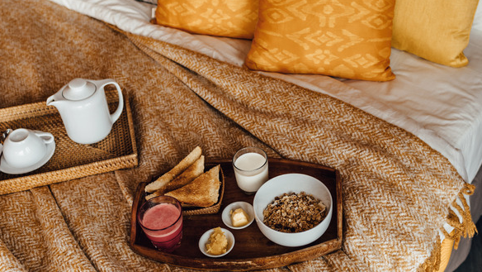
- more remote of the yellow pillow at x=326, y=4 and the glass of milk at x=250, y=169: The yellow pillow.
- the white bowl at x=289, y=188 span across: 0.16 m.
- the white bowl at x=289, y=188 → the glass of milk at x=250, y=169 length: 0.09 m.
- width (the white ceramic teapot at x=86, y=109): 0.16 m.
- the glass of pink smoothie at x=162, y=221 vs the wooden serving tray at x=63, y=152 nearer camera: The glass of pink smoothie.
